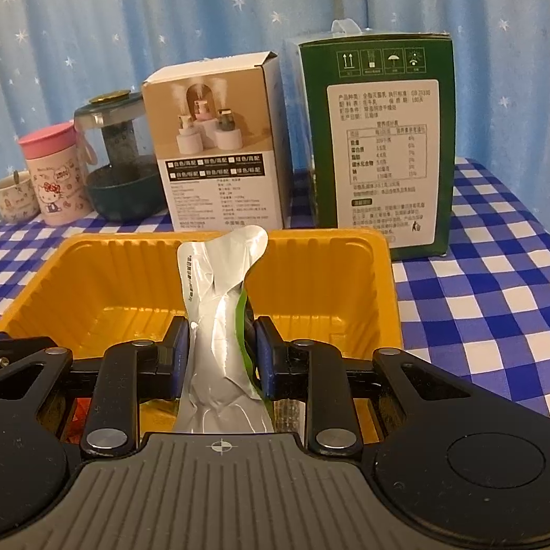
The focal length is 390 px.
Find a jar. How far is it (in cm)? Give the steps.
Location: (124, 184)
Opposite edges: (103, 94), (132, 221)
Size in pixels = √((132 − 103)² + (221 − 94)²) = 130 px
Real size ≈ 17.3 cm
Distance = focal length × real size ÷ size in pixels = 390 × 17.3 ÷ 130 = 51.9 cm
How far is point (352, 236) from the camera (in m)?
0.268
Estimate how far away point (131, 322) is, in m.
0.332
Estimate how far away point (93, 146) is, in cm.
53.5
